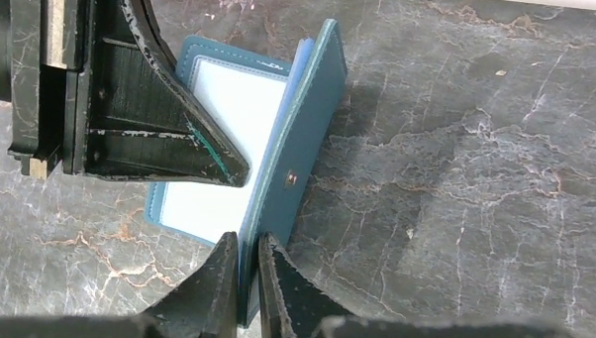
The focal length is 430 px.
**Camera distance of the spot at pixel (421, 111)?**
around 19.8 centimetres

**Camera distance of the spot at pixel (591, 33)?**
around 17.6 centimetres

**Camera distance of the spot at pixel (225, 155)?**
around 20.0 centimetres

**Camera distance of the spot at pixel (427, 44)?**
around 20.5 centimetres

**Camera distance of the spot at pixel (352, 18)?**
around 22.8 centimetres

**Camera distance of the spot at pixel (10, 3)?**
around 14.1 centimetres

